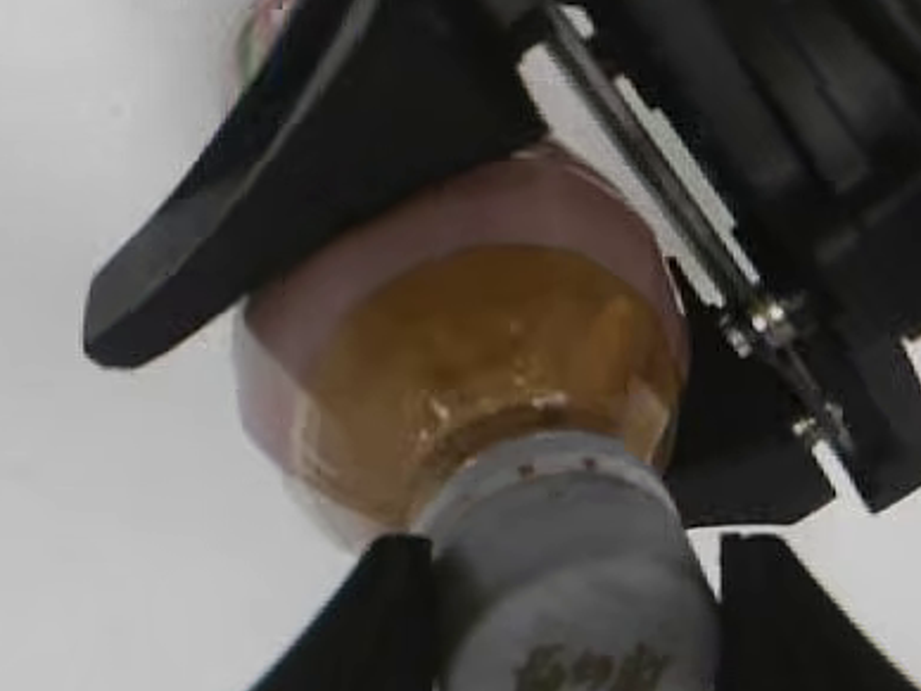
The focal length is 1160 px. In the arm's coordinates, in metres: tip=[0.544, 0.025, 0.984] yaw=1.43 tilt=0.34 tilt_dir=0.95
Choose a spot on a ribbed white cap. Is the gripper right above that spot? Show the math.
Ribbed white cap: pixel (573, 625)
Going straight down, the gripper lands at: (580, 628)
Offset right in the picture ≈ -0.005 m
Offset up in the picture ≈ 0.012 m
Picture right, in the arm's axes = (cos(yaw), sin(yaw)) = (cos(1.43), sin(1.43)) = (0.140, 0.990)
Picture up, in the arm's axes = (-sin(yaw), cos(yaw)) = (-0.990, 0.140)
Move = offset right * picture right + offset up * picture up = -0.005 * (0.140, 0.990) + 0.012 * (-0.990, 0.140) = (-0.013, -0.003) m
Target = tip + move = (0.544, 0.025) + (-0.013, -0.003) = (0.531, 0.022) m
Distance to move = sqrt((-0.013)^2 + (-0.003)^2) = 0.013 m
Lined up (within 0.02 m)? 0.013 < 0.02, so yes
